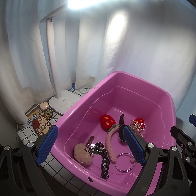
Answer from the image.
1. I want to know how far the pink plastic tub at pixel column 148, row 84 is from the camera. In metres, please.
0.317 m.
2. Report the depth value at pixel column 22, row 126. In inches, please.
12.4 in.
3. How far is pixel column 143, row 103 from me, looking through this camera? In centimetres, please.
36.1 cm.
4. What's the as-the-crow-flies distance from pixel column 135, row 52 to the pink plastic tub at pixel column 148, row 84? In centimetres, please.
13.4 cm.
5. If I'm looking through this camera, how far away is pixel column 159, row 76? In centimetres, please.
29.8 cm.
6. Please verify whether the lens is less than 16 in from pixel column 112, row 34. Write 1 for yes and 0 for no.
1
